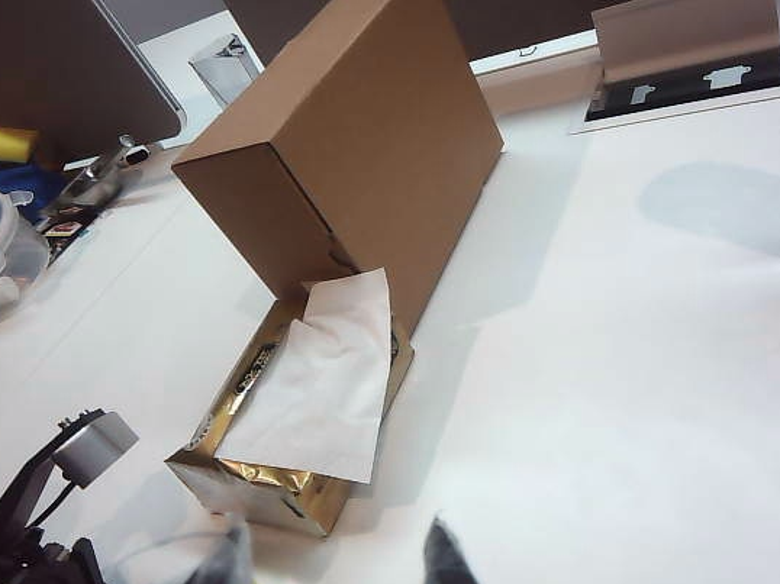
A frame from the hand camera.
Prompt: would 60 centimeters of forward travel leave the gripper short of the box at (348, 164)
Format: JSON
Response: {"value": false}

